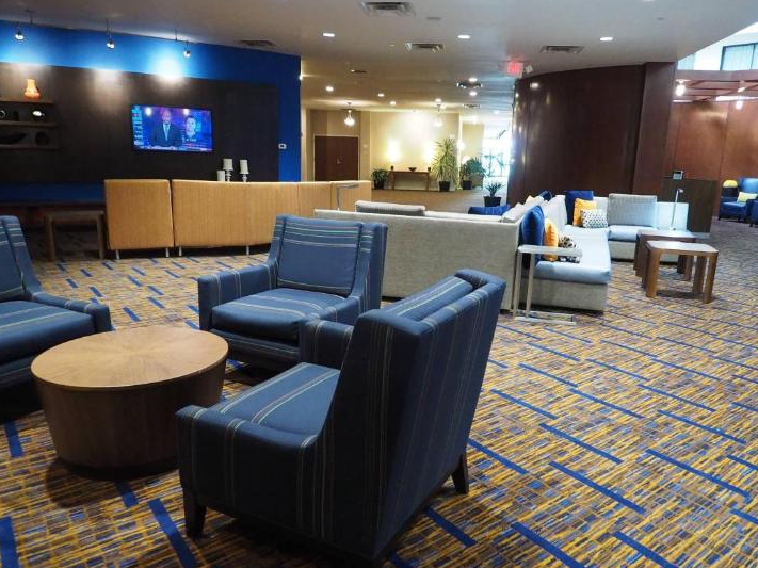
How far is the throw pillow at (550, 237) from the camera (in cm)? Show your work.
Endpoints: (552, 221), (549, 261)
True size ≈ 34.4 cm
Apparent size = √((552 - 549)² + (261 - 221)²) = 40 px
Focal length ≈ 570 px
Distance from the camera = focal length · true size / apparent size = 570 · 34.4 / 40 = 490.2 cm
